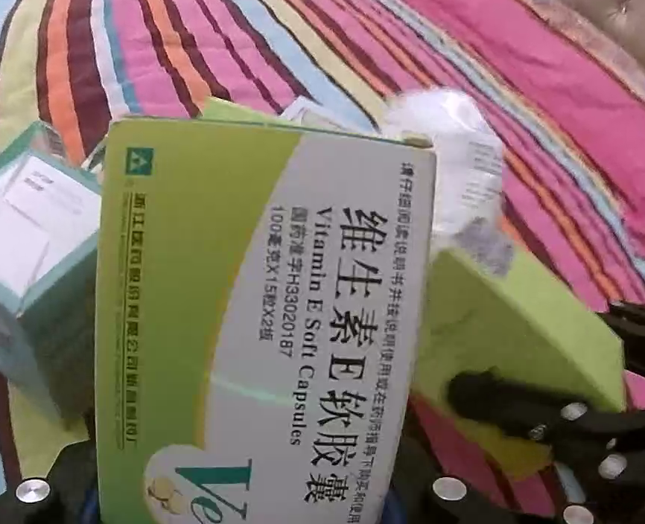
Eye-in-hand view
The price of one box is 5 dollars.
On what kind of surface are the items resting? They are resting on a multicoloured striped fabric.
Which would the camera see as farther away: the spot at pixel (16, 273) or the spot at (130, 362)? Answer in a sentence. Of the spot at pixel (16, 273) and the spot at (130, 362), the more distant from the viewpoint is the spot at pixel (16, 273).
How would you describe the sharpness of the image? The image is somewhat soft, although the large print in the foreground remains legible.
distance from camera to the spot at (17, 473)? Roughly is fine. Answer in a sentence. The z-distance from the camera to the spot at (17, 473) is 13 centimetres.
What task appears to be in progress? Handling or picking up packaged items
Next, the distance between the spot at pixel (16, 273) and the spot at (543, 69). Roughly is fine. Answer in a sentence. The vector from the spot at pixel (16, 273) to the spot at (543, 69) has a length of 67 centimetres.
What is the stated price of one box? 5 dollars
